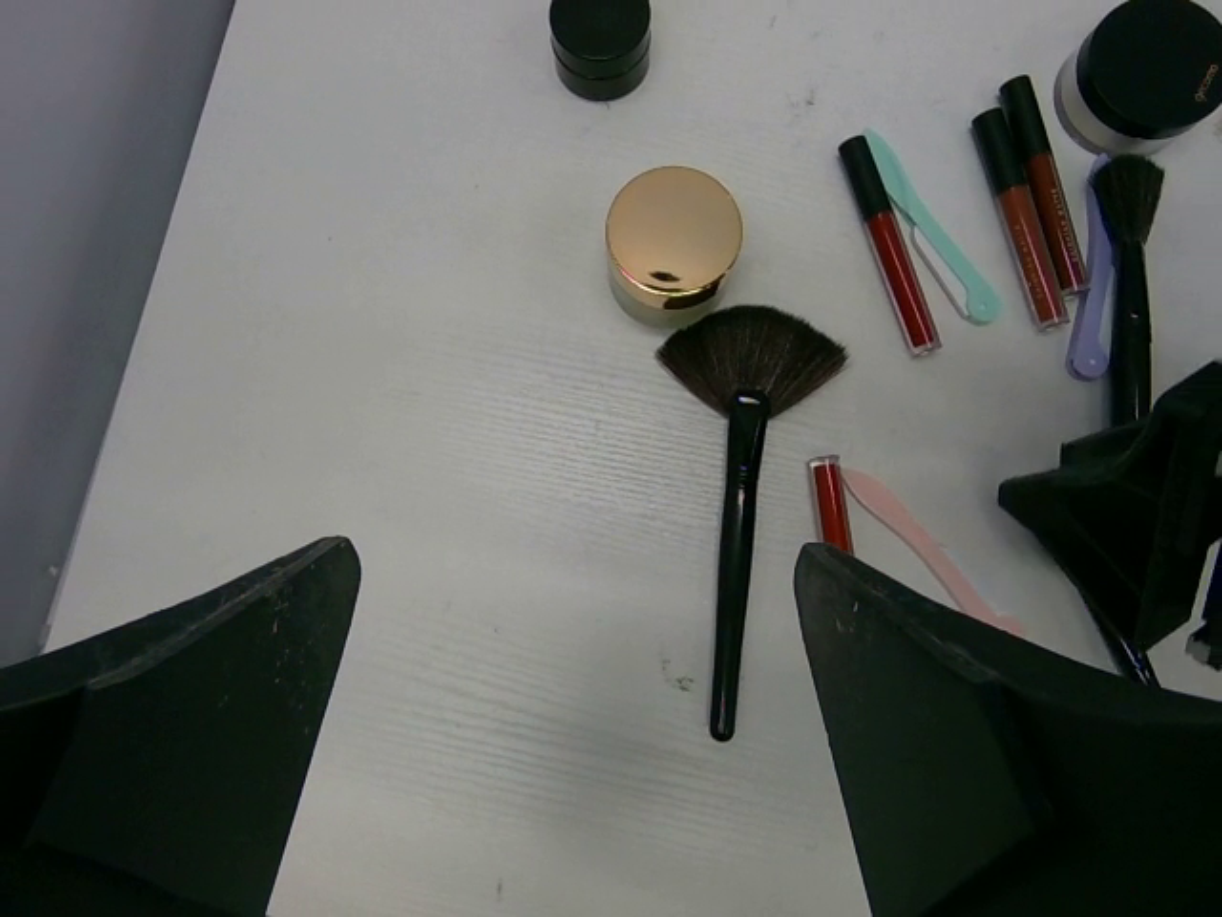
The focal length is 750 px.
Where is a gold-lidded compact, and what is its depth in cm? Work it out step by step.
Position in the image: (673, 220)
Edge pixels: (674, 167), (674, 327)
Apparent size = 327 - 167 = 160 px
True size: about 6.5 cm
Depth = focal length * true size / apparent size = 750 * 6.5 / 160 = 30.5 cm
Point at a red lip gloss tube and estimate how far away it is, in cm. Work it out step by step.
Position in the image: (871, 199)
Edge pixels: (852, 140), (926, 352)
Apparent size = sqrt((926 - 852)^2 + (352 - 140)^2) = 225 px
True size: about 10.2 cm
Depth = focal length * true size / apparent size = 750 * 10.2 / 225 = 34.0 cm
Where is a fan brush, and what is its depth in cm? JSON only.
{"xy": [749, 362], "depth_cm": 32.6}
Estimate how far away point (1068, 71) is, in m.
0.33
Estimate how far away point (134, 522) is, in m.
0.34
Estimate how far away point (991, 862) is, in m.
0.08
